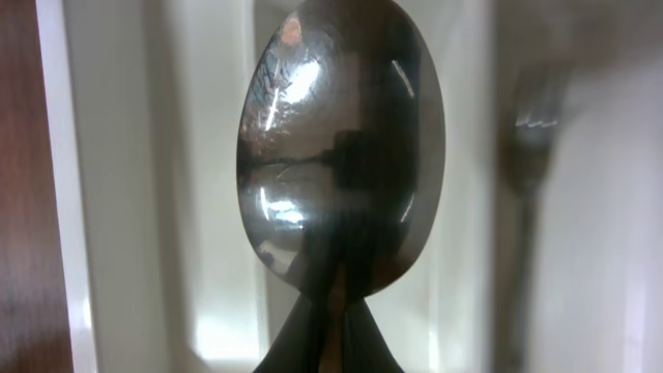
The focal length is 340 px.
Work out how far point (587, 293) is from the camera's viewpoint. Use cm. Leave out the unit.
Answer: 18
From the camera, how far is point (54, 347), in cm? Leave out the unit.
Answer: 26
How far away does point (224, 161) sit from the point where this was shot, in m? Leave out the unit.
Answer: 0.22
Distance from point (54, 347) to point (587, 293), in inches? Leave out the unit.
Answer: 14
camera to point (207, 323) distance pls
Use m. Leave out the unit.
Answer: 0.23
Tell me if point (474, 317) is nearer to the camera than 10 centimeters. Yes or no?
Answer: no
